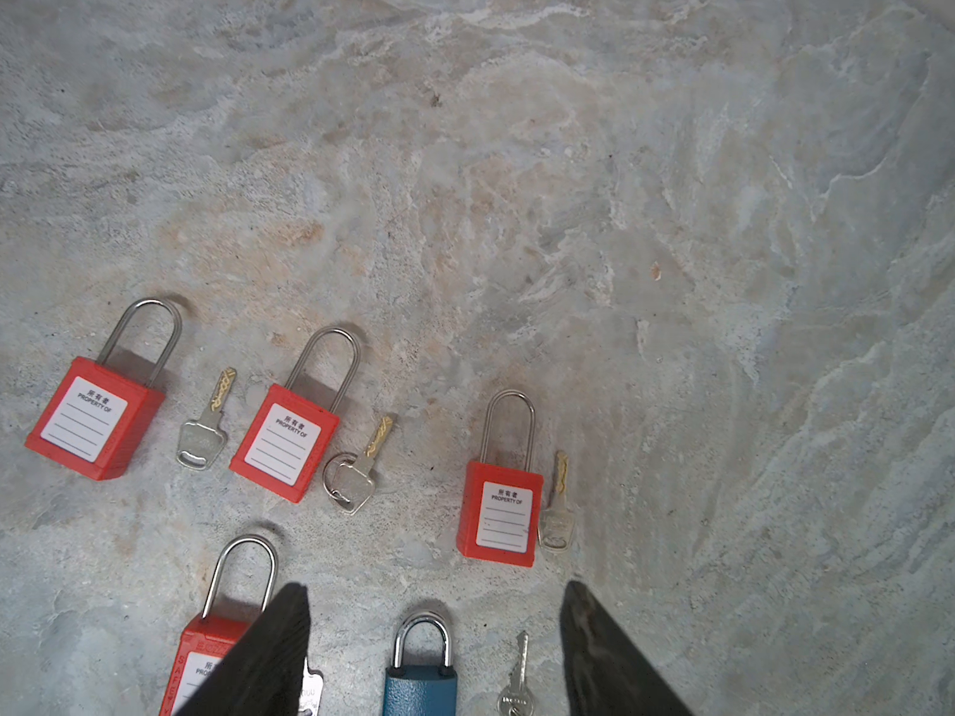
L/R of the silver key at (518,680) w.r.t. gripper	right
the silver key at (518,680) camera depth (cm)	23.5
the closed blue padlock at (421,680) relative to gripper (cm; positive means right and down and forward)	[0.1, 14.2, 6.4]
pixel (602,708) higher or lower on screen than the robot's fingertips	lower
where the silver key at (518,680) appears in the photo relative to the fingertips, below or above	below
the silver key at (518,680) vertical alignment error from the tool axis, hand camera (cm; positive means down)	16.2
